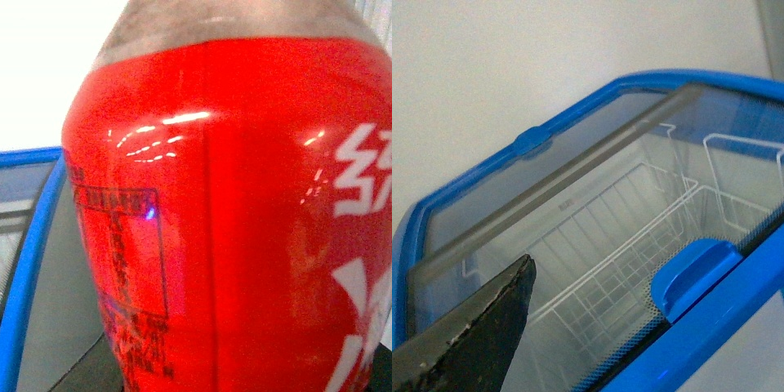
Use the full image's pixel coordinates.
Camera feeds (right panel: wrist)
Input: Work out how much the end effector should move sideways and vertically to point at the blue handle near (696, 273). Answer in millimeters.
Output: Right by 39 millimeters; down by 105 millimeters
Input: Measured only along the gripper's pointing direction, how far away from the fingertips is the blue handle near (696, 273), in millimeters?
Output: 113 millimeters
